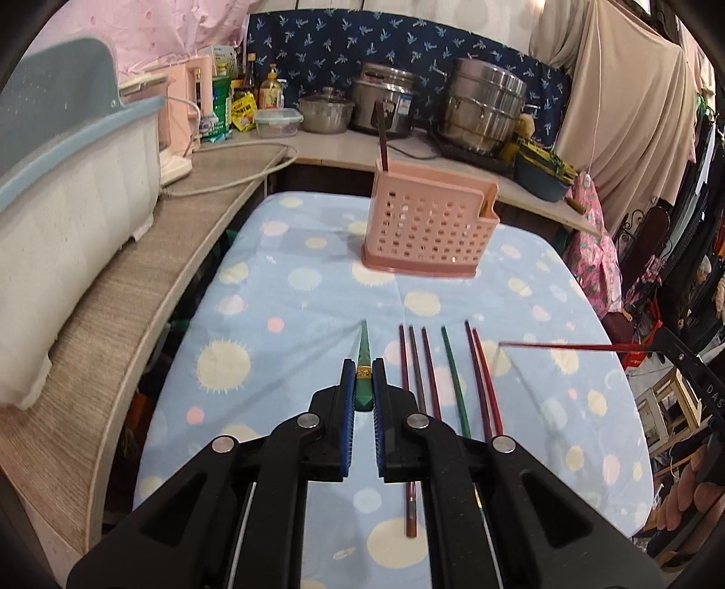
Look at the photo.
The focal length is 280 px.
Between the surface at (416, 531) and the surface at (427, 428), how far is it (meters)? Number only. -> 0.199
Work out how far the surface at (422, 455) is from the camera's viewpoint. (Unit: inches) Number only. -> 2.5
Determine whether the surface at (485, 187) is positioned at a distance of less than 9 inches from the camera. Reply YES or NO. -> NO.
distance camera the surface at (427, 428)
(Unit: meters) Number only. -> 0.070
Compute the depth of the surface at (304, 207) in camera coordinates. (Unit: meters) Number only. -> 0.505
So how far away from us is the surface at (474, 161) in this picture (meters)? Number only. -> 0.794
